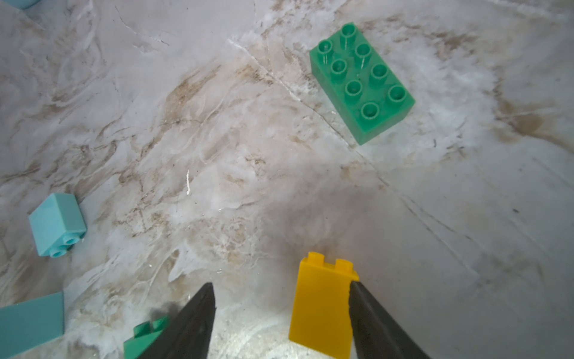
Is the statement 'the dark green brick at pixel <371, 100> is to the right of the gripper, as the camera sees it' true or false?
True.
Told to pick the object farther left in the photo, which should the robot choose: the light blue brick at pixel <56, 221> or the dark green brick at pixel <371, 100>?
The light blue brick.
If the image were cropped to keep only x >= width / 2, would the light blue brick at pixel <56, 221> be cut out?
Yes.
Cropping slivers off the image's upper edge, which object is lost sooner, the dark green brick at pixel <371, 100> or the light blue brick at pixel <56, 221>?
The dark green brick.
